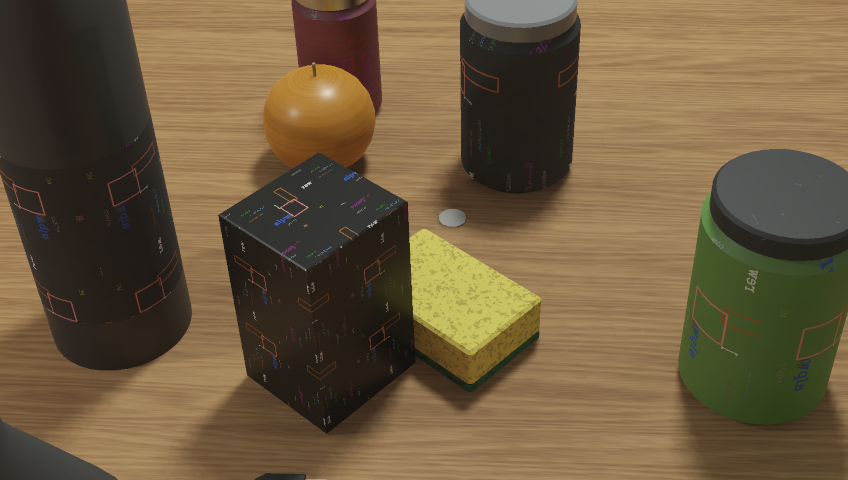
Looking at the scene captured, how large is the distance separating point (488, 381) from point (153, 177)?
0.231 metres

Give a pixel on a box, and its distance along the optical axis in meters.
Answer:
(321, 288), 0.628 meters

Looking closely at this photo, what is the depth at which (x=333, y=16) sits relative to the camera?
2.836 ft

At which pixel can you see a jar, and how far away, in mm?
(518,91), 797 mm

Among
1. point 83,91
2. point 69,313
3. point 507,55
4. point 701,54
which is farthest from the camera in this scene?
point 701,54

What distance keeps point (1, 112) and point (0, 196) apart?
0.273 meters

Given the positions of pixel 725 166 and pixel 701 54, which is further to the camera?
pixel 701 54

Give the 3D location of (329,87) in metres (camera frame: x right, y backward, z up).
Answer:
(-0.066, -0.840, 0.107)

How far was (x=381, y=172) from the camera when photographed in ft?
2.899

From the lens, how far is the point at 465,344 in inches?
27.50

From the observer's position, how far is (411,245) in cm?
76.7

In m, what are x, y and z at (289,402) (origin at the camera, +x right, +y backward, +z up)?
(-0.079, -0.708, -0.096)

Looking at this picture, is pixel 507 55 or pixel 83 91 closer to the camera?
pixel 83 91

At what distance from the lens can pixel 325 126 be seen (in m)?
0.833

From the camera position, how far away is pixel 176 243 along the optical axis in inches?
28.87

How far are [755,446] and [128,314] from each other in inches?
14.63

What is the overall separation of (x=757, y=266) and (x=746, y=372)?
0.076 m

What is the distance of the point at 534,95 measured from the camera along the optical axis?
2.623 feet

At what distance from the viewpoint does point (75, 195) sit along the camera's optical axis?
0.650m
